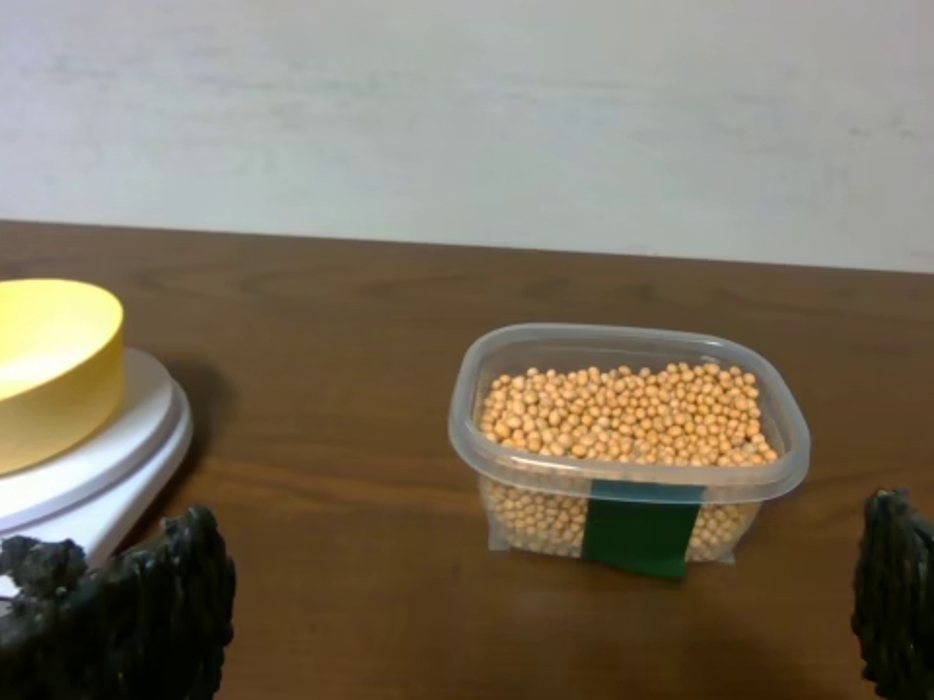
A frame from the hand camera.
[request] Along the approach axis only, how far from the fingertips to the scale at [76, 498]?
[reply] About 15.3 centimetres
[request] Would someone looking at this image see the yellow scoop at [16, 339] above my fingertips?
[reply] Yep
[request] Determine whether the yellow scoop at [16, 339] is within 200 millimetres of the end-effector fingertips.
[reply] Nope
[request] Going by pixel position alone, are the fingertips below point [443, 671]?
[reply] Nope
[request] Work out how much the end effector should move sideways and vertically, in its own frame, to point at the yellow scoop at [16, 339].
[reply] Left 27.3 centimetres; down 6.2 centimetres
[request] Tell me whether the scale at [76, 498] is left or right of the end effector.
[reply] Left
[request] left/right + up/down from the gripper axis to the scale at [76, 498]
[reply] Left 20.4 centimetres; down 10.7 centimetres
